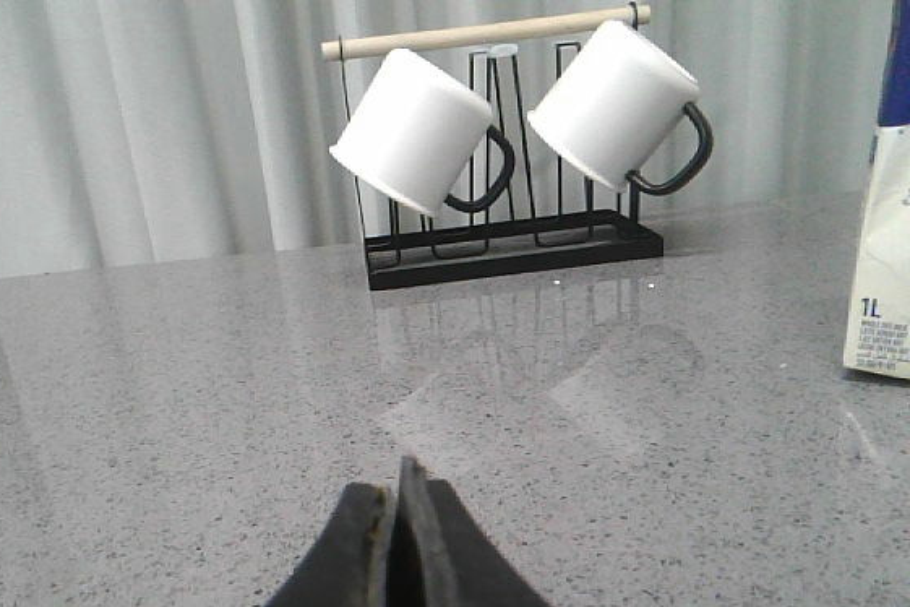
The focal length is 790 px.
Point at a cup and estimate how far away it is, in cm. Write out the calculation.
Location: (414, 130)
Edges: (396, 199), (467, 88)
Apparent size = √((467 − 396)² + (199 − 88)²) = 132 px
Actual size ≈ 8.6 cm
Distance from the camera = focal length × actual size ÷ apparent size = 790 × 8.6 ÷ 132 = 51.5 cm
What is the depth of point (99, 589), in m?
0.282
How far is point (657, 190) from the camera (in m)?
0.563
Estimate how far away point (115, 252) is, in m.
0.807
